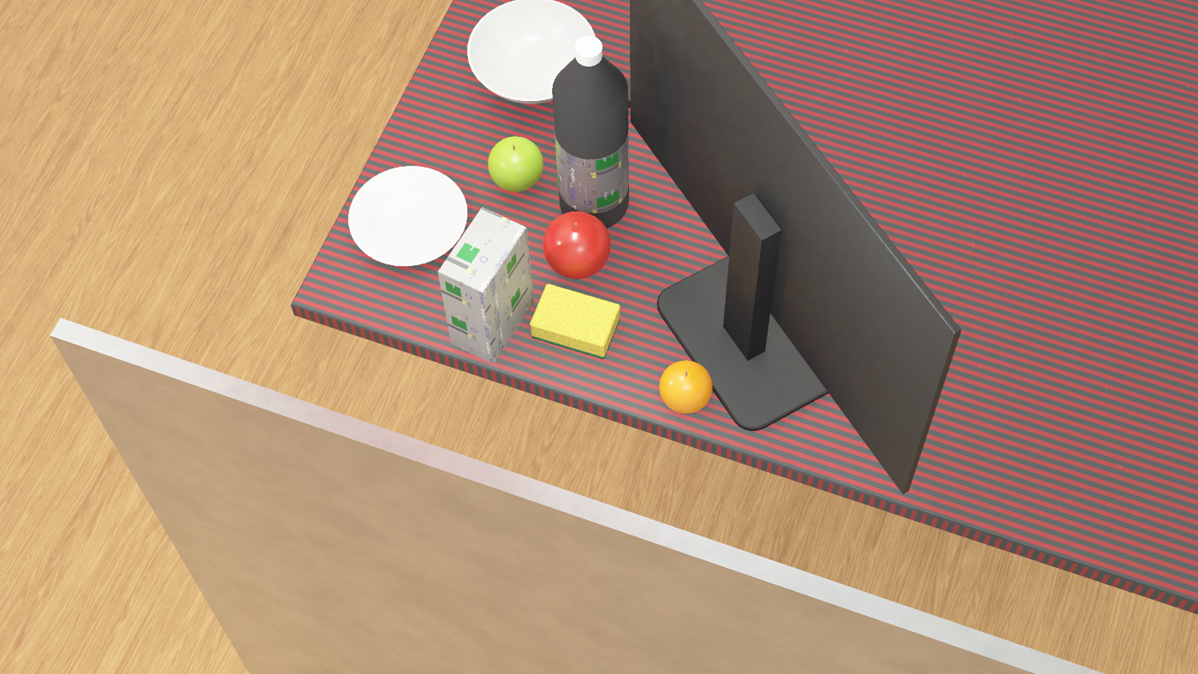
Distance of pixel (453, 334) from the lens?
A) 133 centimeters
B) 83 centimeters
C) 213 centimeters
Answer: C
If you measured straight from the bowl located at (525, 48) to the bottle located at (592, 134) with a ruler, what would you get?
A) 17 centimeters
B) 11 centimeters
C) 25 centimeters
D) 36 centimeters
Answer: D
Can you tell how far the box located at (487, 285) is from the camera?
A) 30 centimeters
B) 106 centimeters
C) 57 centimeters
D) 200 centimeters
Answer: D
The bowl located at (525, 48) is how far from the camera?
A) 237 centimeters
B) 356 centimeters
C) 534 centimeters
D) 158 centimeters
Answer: A
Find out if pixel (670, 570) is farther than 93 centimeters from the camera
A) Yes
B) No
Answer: A
